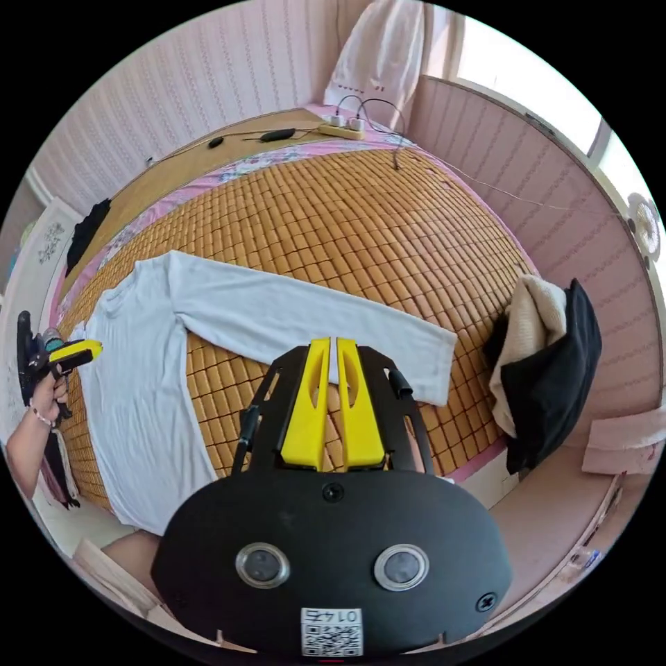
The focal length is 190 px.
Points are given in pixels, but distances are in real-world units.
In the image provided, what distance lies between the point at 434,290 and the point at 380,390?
0.326m

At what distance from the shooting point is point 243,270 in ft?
1.126

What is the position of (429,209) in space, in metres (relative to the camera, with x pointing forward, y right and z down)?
(0.401, 0.250, -0.329)

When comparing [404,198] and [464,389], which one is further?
[404,198]

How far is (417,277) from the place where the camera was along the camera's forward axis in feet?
1.118

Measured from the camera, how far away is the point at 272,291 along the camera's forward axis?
0.330 metres

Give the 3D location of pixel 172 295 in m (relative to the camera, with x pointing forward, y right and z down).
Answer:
(0.332, -0.346, -0.090)

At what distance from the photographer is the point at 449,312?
0.321 metres

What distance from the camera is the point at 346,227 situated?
1.232ft

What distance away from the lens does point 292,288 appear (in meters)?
0.331

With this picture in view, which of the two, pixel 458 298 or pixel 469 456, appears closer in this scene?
pixel 469 456

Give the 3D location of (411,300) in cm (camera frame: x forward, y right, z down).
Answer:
(32.7, 14.0, -6.7)

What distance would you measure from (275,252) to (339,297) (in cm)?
16.5

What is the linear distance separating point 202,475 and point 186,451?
0.170 feet

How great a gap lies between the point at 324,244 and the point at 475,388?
0.392m

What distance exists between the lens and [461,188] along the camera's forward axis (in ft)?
1.466

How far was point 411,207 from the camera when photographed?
40.0 centimetres

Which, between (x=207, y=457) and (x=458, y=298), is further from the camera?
(x=458, y=298)

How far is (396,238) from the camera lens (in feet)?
1.209

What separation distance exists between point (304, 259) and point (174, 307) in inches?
11.39

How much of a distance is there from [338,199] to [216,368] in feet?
1.497
